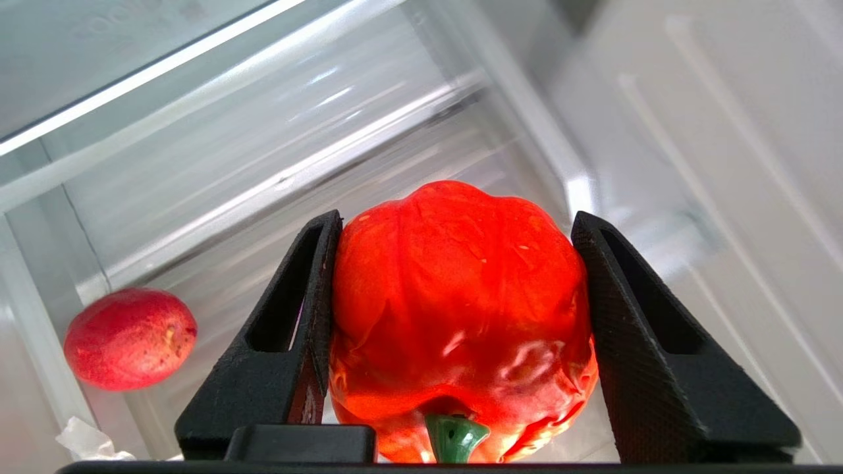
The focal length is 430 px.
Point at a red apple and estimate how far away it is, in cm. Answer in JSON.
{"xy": [130, 340], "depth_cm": 32.1}
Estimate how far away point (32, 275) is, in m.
0.364
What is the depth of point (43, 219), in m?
0.381
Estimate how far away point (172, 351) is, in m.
0.333
